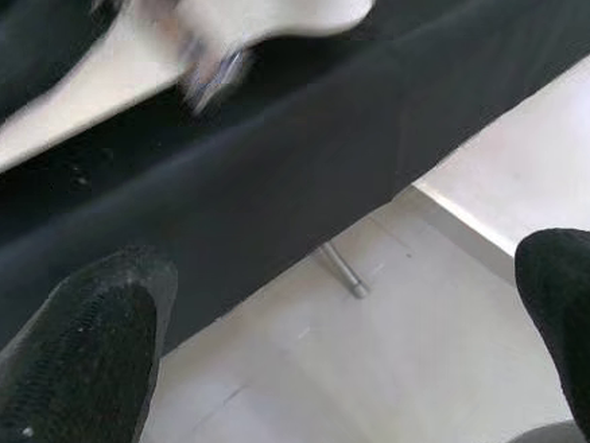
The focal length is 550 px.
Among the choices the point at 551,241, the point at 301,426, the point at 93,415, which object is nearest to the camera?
the point at 93,415

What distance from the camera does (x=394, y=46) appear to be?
0.293 m

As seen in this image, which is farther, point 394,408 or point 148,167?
point 394,408

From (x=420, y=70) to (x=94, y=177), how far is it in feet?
0.650

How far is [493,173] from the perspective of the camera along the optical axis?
2.855 ft

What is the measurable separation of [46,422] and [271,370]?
868 mm

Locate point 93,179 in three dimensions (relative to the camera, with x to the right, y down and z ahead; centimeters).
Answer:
(-7.8, -1.6, 21.6)

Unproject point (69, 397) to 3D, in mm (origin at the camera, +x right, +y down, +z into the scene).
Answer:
(-26, 20, 64)

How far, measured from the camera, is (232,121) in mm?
242

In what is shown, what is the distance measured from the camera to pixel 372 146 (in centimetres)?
33.2

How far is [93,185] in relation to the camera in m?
0.214

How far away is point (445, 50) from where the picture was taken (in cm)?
32.4

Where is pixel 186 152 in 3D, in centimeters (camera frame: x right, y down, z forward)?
(-4.6, -2.9, 23.2)

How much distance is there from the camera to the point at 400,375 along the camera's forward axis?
2.946ft

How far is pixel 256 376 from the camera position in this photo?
2.949 ft

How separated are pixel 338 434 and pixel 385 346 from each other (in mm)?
159

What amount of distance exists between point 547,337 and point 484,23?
293mm

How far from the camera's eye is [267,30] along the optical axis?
10.01 inches

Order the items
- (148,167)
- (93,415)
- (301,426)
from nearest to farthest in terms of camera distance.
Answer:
1. (93,415)
2. (148,167)
3. (301,426)

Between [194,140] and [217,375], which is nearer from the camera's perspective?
[194,140]

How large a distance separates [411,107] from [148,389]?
0.284 meters

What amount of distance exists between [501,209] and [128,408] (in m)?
0.900

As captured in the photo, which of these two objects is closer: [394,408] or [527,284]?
[527,284]
